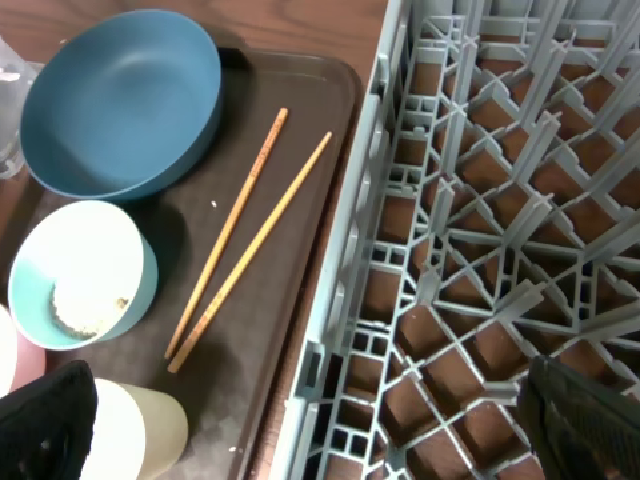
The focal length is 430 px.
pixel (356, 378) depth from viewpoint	31.3 centimeters
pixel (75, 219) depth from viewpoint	35.1 centimeters
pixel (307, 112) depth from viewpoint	39.5 centimeters
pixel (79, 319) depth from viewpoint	35.3 centimeters
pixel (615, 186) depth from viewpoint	32.5 centimeters
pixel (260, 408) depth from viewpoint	31.5 centimeters
